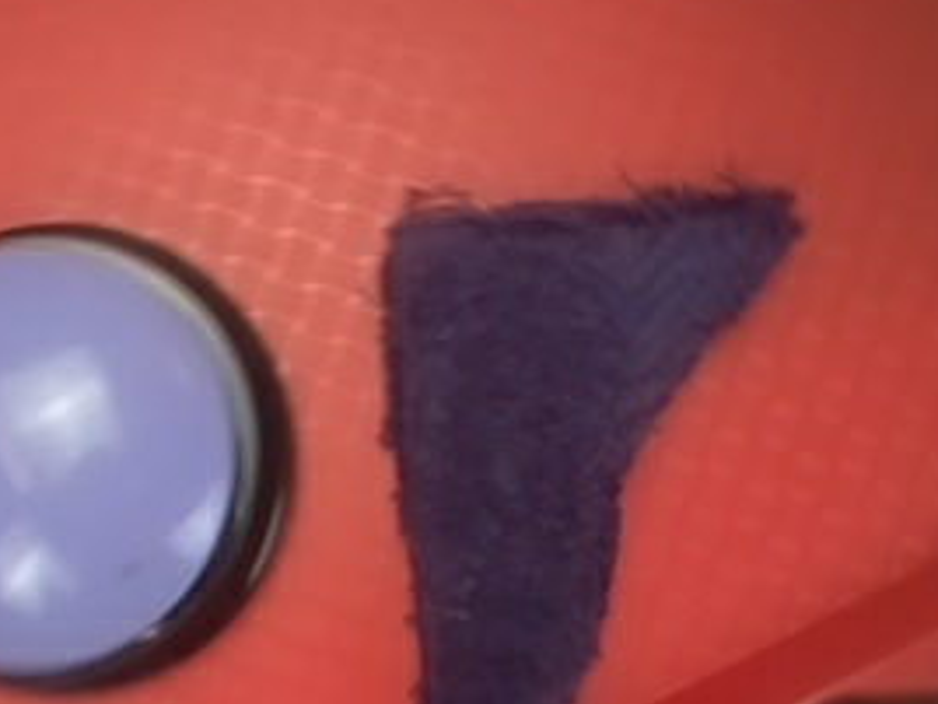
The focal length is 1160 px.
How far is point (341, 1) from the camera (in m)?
0.227
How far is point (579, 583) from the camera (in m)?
0.215
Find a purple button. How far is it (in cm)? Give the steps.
Pixel: (57, 425)
Edges: (54, 232), (54, 681)
Span in pixels = 681 - 232 = 449 px
Physical span ≈ 7.7 cm
Depth = focal length * physical span / span in pixels = 1160 * 7.7 / 449 = 19.9 cm
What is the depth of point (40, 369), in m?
0.193
